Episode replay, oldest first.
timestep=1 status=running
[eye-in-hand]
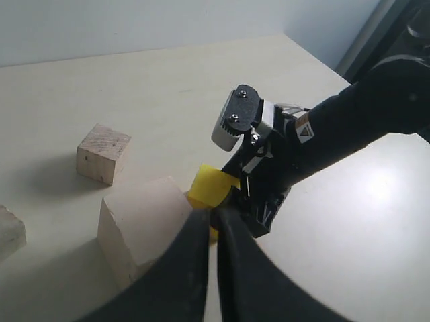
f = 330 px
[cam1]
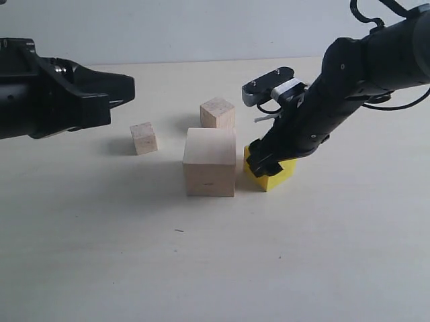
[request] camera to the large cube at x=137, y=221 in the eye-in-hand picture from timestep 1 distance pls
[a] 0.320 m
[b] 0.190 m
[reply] [a]
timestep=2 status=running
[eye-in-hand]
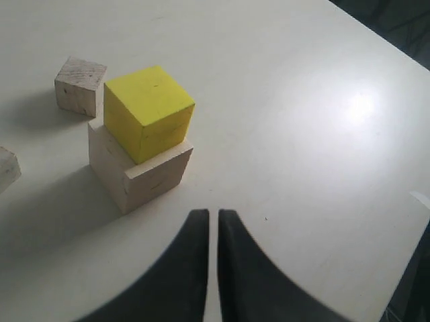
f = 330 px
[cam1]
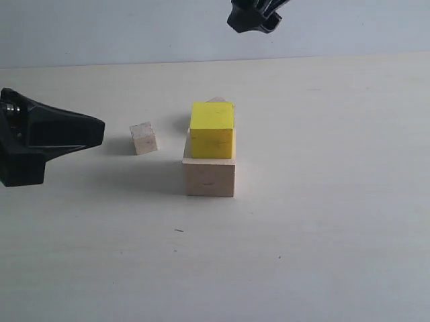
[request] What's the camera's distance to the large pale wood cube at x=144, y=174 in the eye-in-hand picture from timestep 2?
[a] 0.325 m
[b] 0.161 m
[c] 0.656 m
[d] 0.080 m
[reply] [a]
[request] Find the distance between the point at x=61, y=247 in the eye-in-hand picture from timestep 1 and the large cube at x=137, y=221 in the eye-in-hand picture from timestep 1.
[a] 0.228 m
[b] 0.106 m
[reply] [b]
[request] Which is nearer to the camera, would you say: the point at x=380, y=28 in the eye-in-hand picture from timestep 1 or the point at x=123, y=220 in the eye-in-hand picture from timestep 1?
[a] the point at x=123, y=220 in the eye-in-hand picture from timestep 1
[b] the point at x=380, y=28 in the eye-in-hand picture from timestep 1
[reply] [a]
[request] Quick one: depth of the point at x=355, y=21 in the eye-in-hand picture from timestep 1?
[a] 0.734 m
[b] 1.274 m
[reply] [b]
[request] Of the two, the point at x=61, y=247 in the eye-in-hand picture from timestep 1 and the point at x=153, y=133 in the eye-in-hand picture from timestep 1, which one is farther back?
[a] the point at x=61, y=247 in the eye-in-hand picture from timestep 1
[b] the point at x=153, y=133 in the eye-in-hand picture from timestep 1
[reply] [b]
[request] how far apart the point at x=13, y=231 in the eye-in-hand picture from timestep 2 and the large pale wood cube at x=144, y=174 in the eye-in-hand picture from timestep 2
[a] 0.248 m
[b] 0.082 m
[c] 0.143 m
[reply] [c]
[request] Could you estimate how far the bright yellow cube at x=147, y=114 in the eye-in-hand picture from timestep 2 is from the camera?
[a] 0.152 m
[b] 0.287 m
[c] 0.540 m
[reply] [b]
